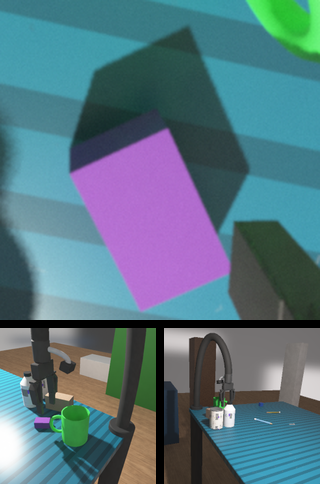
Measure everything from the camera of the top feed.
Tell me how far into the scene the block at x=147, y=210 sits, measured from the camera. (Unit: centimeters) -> Around 19.9 centimeters
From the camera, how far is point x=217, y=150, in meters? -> Around 0.222 meters
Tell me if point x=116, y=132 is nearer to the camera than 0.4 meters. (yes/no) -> Yes
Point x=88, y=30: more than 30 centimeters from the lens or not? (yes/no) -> No
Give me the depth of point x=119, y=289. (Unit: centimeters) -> Around 23.4 centimeters
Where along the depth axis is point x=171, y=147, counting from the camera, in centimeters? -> Around 19.4 centimeters
